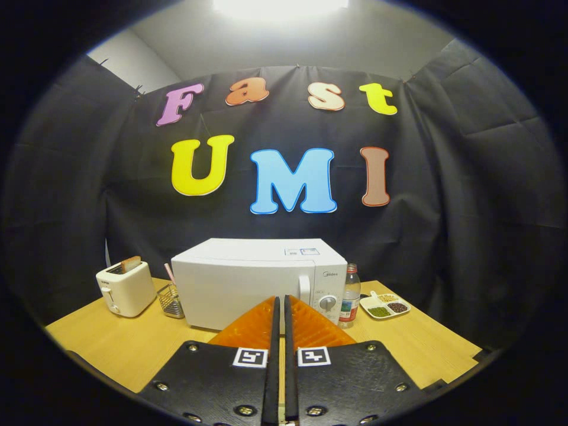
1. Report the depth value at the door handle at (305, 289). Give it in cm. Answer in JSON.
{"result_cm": 35.7}
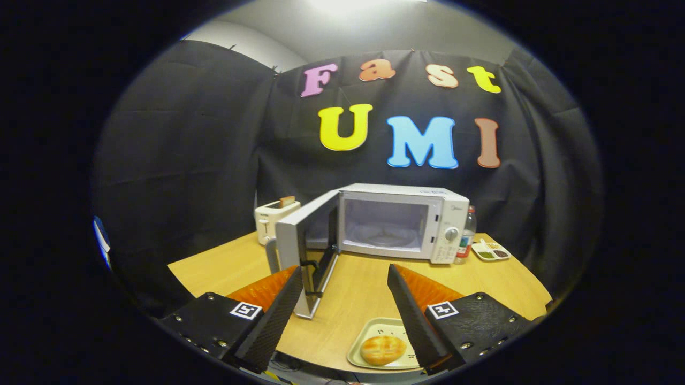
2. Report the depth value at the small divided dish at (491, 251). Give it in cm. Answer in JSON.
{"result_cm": 45.1}
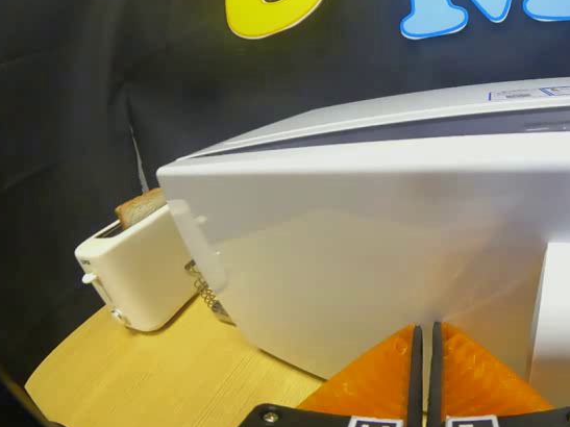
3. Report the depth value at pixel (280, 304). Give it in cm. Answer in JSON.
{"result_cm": 22.7}
